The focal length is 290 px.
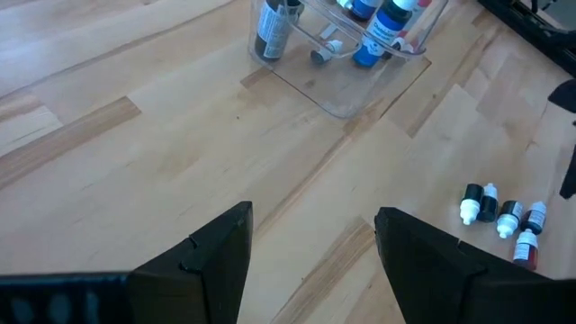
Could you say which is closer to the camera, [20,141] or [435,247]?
[435,247]

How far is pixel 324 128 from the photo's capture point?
310mm

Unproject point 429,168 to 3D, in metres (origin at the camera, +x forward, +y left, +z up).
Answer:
(0.333, -0.160, -0.003)

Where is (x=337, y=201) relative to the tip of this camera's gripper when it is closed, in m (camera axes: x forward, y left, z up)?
(0.168, -0.035, -0.014)

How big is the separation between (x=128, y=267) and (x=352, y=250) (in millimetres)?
179

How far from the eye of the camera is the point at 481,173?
0.358m

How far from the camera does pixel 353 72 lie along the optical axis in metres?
0.361

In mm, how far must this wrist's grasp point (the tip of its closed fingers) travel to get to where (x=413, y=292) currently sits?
41

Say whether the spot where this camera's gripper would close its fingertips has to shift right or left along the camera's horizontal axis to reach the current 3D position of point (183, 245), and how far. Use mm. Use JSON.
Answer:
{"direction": "left", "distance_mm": 36}

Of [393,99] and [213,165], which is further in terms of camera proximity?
[393,99]

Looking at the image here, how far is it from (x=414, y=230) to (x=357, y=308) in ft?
0.622

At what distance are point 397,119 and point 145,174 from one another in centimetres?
27.9

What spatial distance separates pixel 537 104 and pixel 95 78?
2.018 ft

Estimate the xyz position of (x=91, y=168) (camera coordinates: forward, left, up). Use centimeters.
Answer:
(22.3, 15.4, -0.2)

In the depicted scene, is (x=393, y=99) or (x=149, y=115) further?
(x=393, y=99)

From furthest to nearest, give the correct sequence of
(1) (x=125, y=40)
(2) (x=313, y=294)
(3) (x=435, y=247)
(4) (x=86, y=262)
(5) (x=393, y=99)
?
1. (5) (x=393, y=99)
2. (1) (x=125, y=40)
3. (2) (x=313, y=294)
4. (4) (x=86, y=262)
5. (3) (x=435, y=247)

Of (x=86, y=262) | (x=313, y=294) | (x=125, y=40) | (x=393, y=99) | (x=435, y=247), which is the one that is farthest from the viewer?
(x=393, y=99)

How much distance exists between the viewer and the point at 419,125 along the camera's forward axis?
35.9 centimetres

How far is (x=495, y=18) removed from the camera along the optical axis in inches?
22.00

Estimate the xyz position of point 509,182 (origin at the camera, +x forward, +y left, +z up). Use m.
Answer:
(0.367, -0.280, -0.021)

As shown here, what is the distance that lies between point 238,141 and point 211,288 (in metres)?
0.218

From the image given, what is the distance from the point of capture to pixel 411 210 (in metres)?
0.301

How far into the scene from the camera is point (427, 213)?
0.306m

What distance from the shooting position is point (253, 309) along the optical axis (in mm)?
217

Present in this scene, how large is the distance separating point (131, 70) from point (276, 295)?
0.239 metres

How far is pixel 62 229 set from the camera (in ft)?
0.660

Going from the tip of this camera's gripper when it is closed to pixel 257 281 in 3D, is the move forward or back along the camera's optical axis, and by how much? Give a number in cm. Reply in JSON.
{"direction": "forward", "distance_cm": 11.6}
